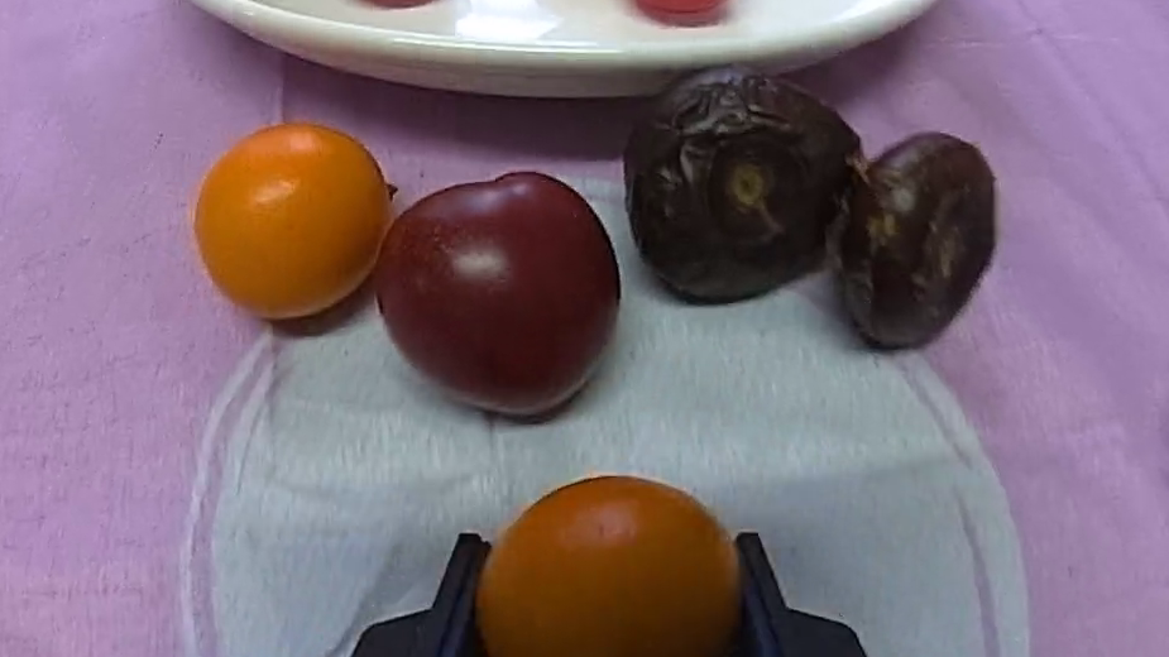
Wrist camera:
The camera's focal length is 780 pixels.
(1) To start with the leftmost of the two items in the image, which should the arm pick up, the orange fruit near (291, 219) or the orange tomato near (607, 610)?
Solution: the orange fruit
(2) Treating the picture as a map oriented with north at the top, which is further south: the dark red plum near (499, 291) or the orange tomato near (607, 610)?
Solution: the orange tomato
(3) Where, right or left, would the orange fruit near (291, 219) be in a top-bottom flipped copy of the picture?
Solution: left
